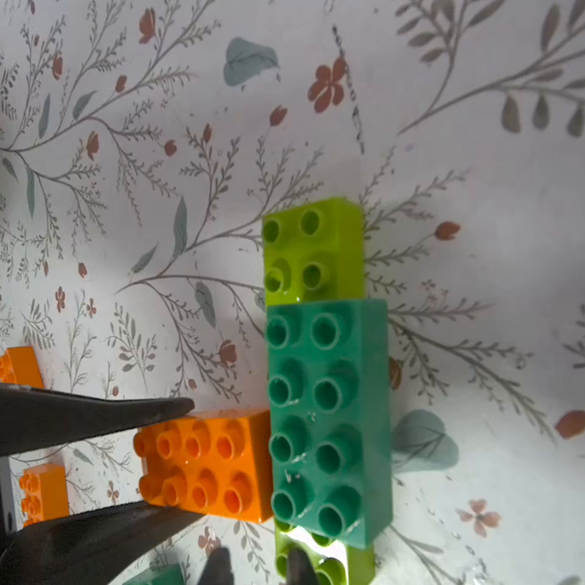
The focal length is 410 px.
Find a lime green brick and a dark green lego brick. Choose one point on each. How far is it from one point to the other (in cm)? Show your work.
Lime green brick: pixel (313, 237), depth ≈ 13.0 cm
Dark green lego brick: pixel (325, 339), depth ≈ 11.5 cm
Difference in the image plane ≈ 3.0 cm
Depth difference = 13.0 - 11.5 = 1.5 cm
Total distance = sqrt(difference in the image plane^2 + depth difference^2) = sqrt(3.0^2 + 1.5^2) = 3.4 cm
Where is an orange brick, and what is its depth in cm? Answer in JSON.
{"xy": [204, 454], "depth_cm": 14.1}
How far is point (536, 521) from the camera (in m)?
0.118
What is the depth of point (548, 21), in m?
0.109
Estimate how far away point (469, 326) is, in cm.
12.6
